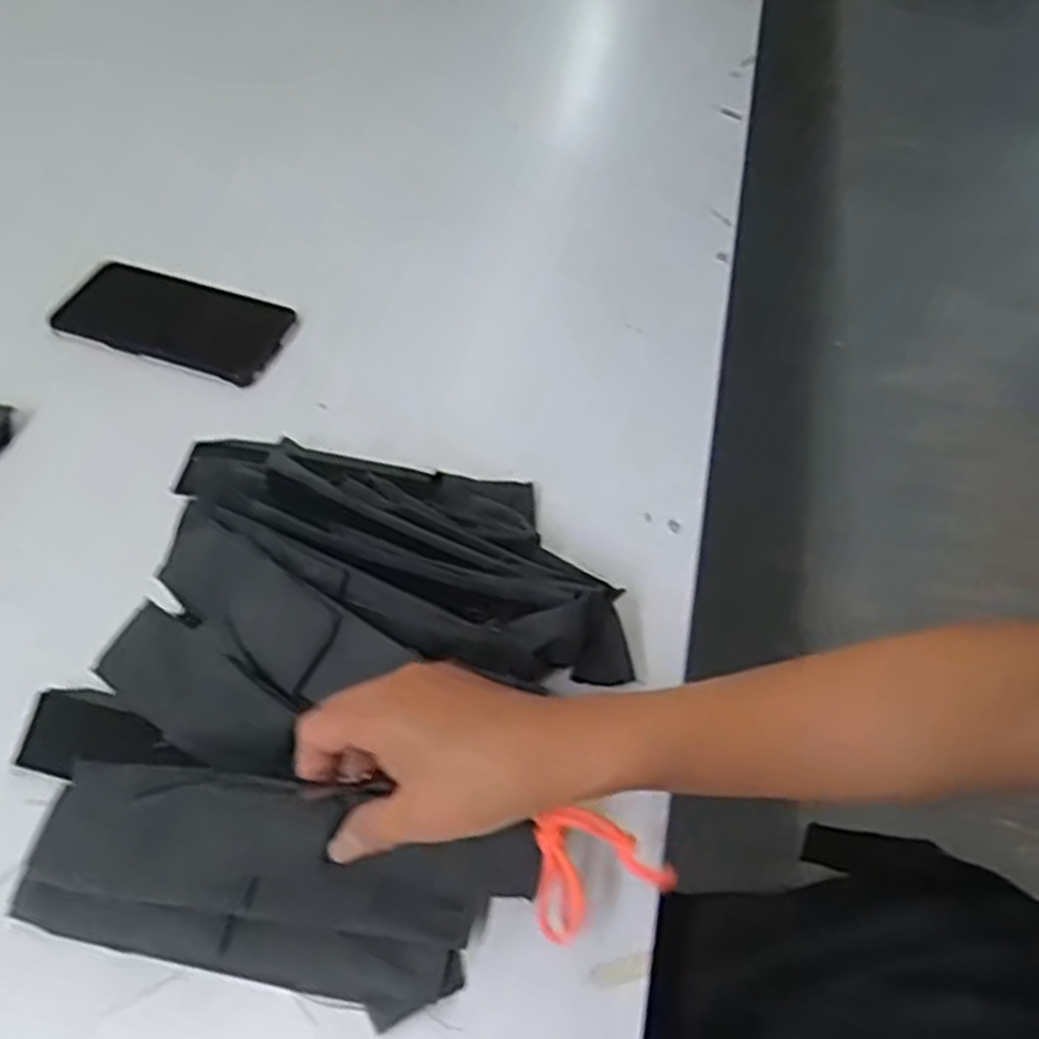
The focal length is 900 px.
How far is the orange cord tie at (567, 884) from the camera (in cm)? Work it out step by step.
Opposite edges: (538, 878), (676, 878)
Physical size across the view ≈ 5.7 cm
Size in pixels = 676 − 538 = 138 px
Depth = focal length × physical size / size in pixels = 900 × 5.7 / 138 = 37.2 cm
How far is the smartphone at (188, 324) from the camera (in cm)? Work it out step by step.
Opposite edges: (73, 291), (278, 352)
Physical size across the view ≈ 15.6 cm
Size in pixels = √((278 − 73)² + (352 − 291)²) = 214 px
Depth = focal length × physical size / size in pixels = 900 × 15.6 / 214 = 65.6 cm
